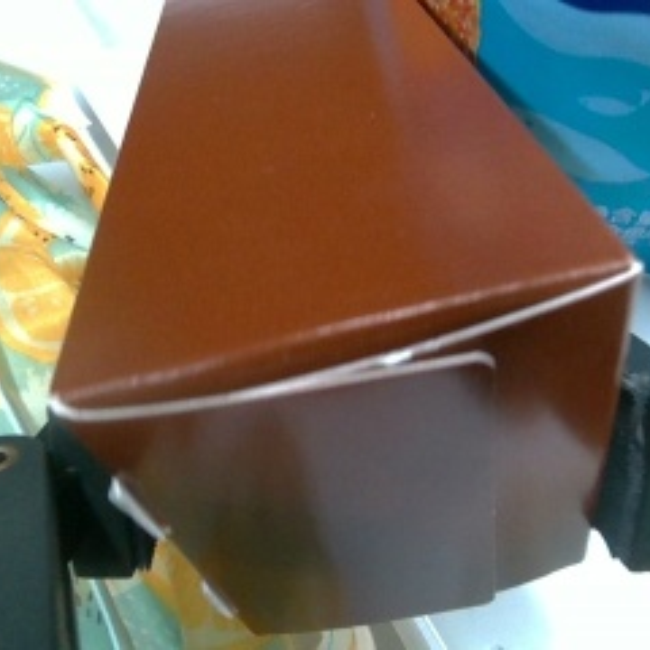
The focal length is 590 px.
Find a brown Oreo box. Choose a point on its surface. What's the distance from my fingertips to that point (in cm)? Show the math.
Where the fingertips would meet: pixel (372, 358), depth ≈ 11.2 cm
Brown Oreo box: pixel (342, 358), depth ≈ 5.5 cm
Ahead = object depth - fingertip depth = 5.5 - 11.2 = -5.7 cm
Right of the fingertips ≈ -0.7 cm
Down from the fingertips ≈ -0.3 cm
Total distance = √(ahead² + right² + down²) = √((-5.7)² + (-0.7)² + (-0.3)²) = 5.8 cm
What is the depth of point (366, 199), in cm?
6.8
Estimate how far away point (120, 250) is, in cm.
7.0
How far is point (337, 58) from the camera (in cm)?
10.0
